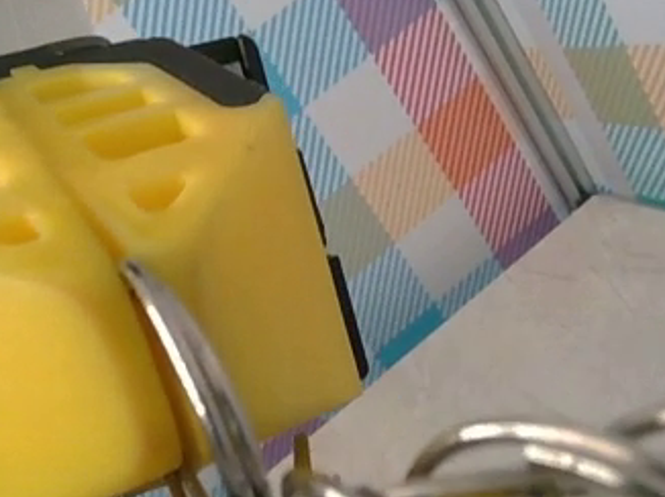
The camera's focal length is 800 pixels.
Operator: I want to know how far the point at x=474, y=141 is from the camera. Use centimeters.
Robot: About 86.5 centimeters
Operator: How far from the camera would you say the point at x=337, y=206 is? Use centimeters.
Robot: About 82.2 centimeters
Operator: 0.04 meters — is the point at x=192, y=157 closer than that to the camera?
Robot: No
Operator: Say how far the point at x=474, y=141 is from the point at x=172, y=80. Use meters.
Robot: About 0.796 meters
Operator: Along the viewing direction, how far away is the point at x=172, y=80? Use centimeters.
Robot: About 9.3 centimeters
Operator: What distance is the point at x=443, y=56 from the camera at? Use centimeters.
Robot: About 83.0 centimeters
